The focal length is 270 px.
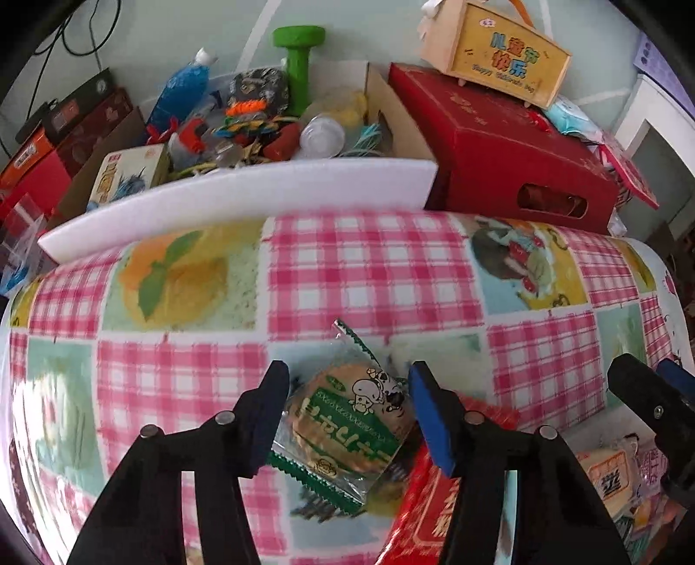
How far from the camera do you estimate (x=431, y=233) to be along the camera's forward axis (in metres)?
0.17

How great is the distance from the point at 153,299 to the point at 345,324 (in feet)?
0.39

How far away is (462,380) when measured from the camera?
0.440ft

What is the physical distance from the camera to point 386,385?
0.372 ft

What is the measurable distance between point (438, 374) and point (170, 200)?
20.9 cm

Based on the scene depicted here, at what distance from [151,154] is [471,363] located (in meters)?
0.38

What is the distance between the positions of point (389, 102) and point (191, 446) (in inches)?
13.39

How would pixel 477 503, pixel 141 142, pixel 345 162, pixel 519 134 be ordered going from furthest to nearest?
pixel 141 142 → pixel 519 134 → pixel 345 162 → pixel 477 503

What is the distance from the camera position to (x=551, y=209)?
24.7 cm

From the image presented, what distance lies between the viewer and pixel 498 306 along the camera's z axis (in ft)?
0.49

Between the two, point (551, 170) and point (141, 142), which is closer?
point (551, 170)

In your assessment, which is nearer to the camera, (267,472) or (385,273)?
(267,472)

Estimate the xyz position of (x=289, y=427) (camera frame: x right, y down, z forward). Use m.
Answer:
(-0.025, 0.055, 0.104)

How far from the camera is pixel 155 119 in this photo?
0.25 m

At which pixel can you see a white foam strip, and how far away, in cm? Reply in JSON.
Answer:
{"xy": [243, 195], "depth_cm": 16.3}

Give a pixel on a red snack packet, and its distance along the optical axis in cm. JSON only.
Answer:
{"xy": [428, 517], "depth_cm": 9.8}

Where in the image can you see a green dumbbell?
[300, 65]

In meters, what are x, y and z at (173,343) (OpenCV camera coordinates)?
(-0.098, 0.025, 0.126)

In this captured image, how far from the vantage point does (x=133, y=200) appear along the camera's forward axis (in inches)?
5.72

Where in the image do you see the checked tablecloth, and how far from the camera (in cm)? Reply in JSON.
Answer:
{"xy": [373, 265], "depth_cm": 15.3}

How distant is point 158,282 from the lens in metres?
0.14

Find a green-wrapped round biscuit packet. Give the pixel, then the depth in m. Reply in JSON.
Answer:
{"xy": [347, 427], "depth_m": 0.104}
